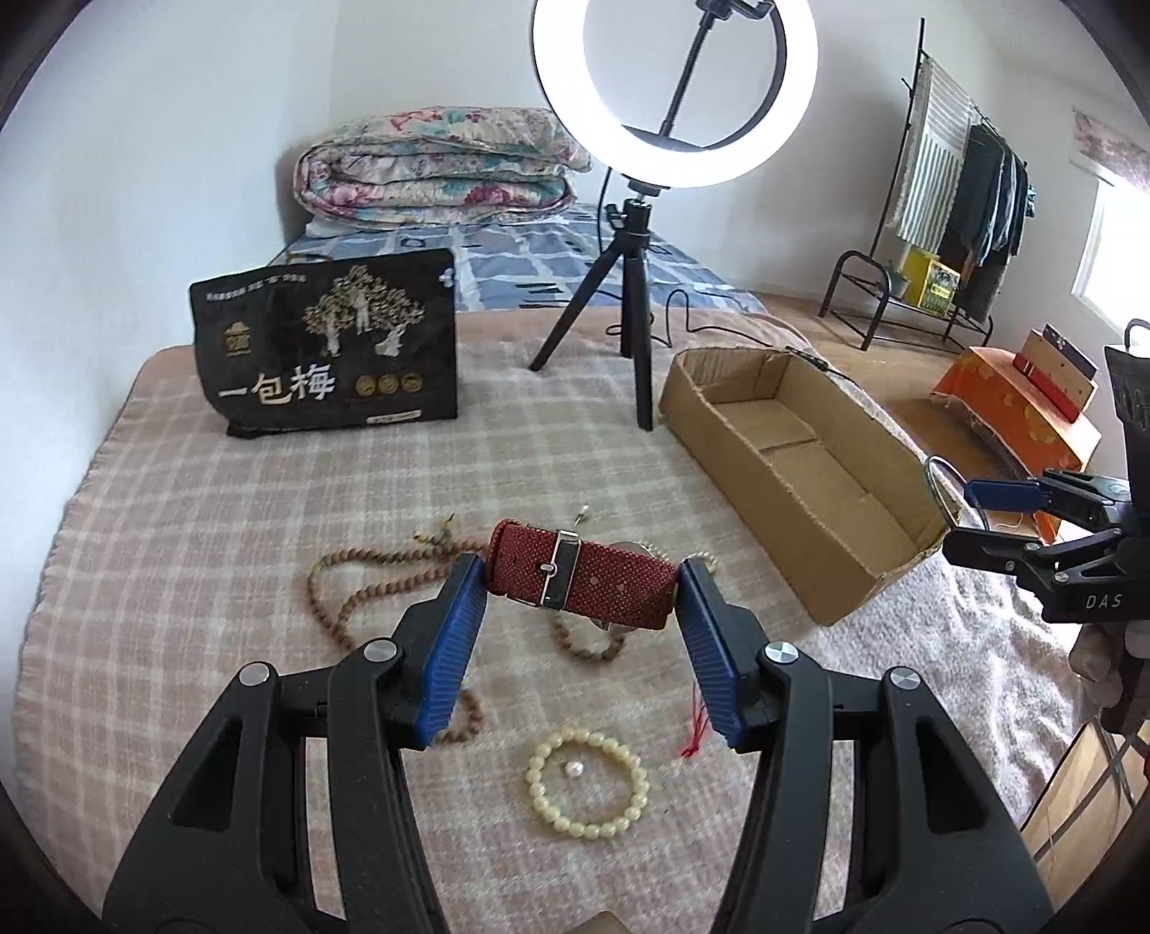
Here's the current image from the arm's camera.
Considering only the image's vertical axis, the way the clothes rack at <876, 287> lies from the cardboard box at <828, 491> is up.
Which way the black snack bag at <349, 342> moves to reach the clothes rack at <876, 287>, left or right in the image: right.
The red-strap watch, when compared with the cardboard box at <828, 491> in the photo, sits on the left.
